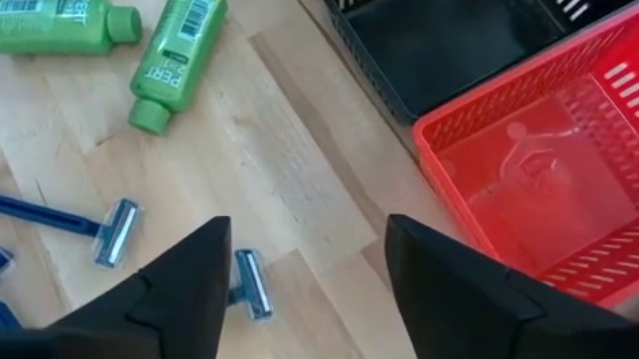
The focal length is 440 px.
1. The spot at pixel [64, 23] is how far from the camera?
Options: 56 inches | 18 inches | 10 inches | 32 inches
10 inches
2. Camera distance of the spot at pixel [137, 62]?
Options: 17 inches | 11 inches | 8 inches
11 inches
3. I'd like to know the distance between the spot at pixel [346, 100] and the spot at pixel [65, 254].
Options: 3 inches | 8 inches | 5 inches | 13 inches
8 inches
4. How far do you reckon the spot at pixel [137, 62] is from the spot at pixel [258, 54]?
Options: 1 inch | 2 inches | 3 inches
3 inches
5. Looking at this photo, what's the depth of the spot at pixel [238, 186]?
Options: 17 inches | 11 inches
11 inches
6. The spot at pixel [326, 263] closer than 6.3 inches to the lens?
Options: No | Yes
No
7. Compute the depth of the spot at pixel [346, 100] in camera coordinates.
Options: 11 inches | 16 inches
11 inches
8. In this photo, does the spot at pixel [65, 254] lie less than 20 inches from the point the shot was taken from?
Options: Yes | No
Yes
